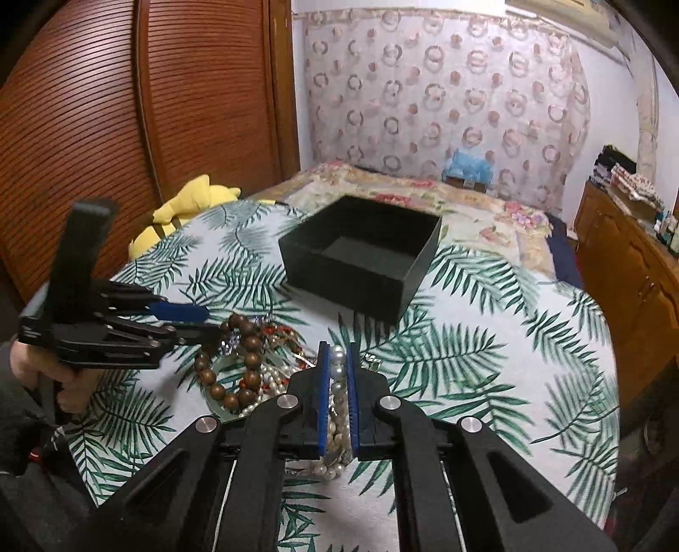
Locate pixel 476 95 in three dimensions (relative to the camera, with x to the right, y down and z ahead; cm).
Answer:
(99.6, -137.3, 130.8)

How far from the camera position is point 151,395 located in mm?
179

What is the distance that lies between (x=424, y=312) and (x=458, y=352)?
0.05m

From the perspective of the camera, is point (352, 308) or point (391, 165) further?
point (391, 165)

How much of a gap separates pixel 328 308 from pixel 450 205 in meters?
1.08

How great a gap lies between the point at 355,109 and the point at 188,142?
4.945 feet

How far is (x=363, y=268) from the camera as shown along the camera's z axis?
0.21m

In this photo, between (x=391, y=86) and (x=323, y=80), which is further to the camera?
(x=323, y=80)

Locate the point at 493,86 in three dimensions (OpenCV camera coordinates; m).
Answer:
(1.102, -1.416, 1.192)

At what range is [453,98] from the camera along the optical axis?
1406 millimetres

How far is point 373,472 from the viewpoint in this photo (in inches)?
5.48

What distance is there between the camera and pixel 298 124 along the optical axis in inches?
82.18

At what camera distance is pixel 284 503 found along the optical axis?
12.3cm

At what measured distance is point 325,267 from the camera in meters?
0.23

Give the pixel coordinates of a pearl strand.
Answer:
(338, 373)

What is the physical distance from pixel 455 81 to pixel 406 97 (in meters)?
0.42

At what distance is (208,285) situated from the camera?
289 millimetres

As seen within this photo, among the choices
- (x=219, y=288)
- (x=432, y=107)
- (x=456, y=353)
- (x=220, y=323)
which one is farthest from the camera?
(x=432, y=107)
